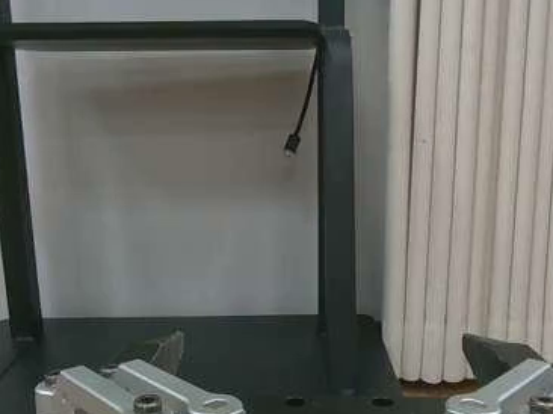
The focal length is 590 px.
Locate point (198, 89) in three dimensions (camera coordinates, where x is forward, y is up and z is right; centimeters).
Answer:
(105.6, 20.8, -13.8)

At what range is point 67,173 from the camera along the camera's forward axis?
1100 mm

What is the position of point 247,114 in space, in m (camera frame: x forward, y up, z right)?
(1.061, 0.166, -0.052)

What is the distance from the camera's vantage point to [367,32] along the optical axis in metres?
1.018

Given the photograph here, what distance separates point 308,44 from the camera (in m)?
0.883

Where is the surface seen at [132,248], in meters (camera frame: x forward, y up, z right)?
(1.126, -0.079, -0.273)

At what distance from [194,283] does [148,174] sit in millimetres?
224

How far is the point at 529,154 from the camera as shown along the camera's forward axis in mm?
907

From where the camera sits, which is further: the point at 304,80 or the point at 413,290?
the point at 304,80

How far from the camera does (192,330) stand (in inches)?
41.49

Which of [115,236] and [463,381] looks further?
[115,236]

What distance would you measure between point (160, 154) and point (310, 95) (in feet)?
1.015

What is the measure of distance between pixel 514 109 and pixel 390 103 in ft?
0.622

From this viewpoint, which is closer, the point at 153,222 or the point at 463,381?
the point at 463,381

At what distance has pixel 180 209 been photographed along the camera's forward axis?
3.629 feet

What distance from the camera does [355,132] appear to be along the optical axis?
1.049 meters

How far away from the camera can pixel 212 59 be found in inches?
41.07

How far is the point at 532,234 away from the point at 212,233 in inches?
22.11

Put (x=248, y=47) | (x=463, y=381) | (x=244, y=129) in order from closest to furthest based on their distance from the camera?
(x=248, y=47) → (x=463, y=381) → (x=244, y=129)

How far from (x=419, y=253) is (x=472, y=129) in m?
0.213

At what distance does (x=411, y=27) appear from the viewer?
89.5cm

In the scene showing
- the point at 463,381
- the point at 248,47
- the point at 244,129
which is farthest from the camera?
the point at 244,129

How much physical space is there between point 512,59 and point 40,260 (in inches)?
35.76
